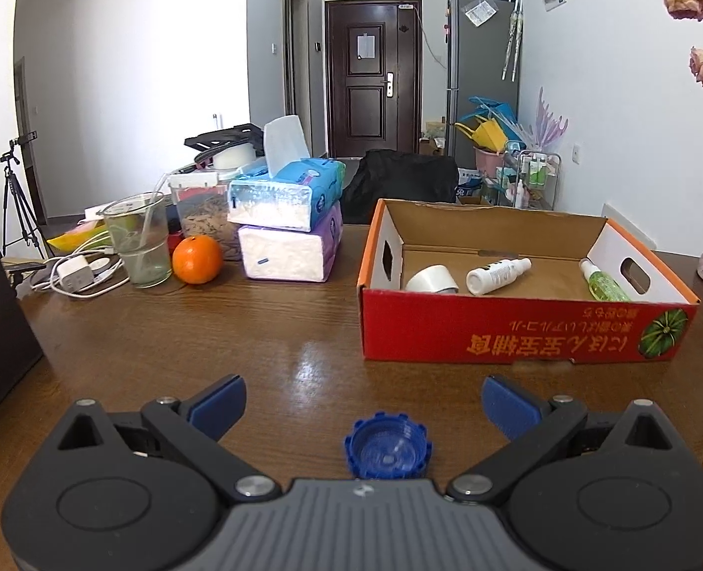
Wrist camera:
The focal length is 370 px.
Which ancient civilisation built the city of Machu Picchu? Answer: The Inca
Depth to the spot at [432, 278], please. [centimeters] Round it. Answer: 33 centimeters.
I want to know how far the spot at pixel [569, 77] is from the camera. [centimeters] Round it. Answer: 150 centimeters.
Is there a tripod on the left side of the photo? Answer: Yes, there is.
Need the camera-distance difference: the spot at pixel [150, 210] minus the red cardboard box at [517, 333]. [centimeters] Round it. Answer: 12 centimeters.
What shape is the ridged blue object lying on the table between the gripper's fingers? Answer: Round
At what distance from the camera does the blue bottle cap at [387, 447] appear (centimeters)? Round it. Answer: 23 centimeters.
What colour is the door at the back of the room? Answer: The door is dark brown.
